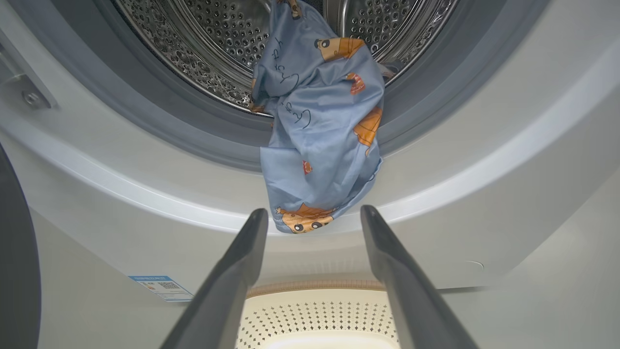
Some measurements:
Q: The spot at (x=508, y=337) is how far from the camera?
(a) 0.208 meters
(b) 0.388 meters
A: b
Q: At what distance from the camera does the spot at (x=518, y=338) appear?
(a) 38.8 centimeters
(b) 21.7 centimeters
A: a
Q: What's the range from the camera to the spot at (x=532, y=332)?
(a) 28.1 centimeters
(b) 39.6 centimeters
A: b
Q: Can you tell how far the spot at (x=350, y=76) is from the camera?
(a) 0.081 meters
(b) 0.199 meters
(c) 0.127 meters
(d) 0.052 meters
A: b
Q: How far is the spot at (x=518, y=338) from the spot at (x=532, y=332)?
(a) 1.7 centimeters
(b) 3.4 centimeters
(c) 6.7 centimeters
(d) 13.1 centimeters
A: b
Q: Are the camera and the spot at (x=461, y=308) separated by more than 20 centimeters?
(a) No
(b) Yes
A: b
